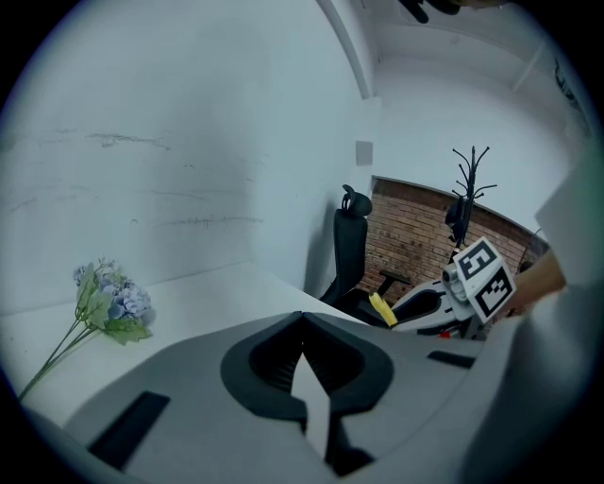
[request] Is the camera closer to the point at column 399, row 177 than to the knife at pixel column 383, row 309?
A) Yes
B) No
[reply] B
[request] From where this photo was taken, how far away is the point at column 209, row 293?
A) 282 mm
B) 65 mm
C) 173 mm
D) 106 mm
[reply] A
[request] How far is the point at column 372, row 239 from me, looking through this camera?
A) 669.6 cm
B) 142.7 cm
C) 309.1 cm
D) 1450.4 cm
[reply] B
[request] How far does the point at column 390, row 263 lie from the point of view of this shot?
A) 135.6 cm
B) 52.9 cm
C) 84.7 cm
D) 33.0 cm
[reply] A
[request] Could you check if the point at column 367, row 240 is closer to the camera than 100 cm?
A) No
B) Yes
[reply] A
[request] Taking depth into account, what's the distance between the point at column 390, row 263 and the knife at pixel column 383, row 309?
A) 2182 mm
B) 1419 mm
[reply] B
